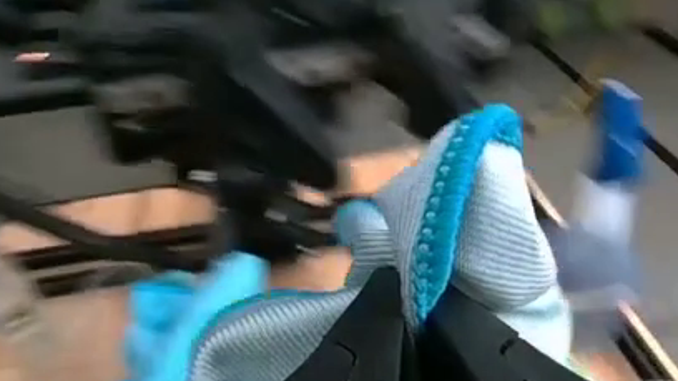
From the camera's point of view, is pixel (186, 108) or pixel (662, 325) farther away?
pixel (662, 325)

How far is pixel (255, 138) from me, looking through this camera?
19.2 centimeters

Estimate depth: pixel (434, 65).
19.2 centimeters

What's the depth to pixel (597, 2)?
306.3 centimeters

pixel (170, 97) or pixel (147, 376) nearer to camera
pixel (170, 97)

need distance pixel (147, 376) to pixel (170, 97)
33.2 centimeters

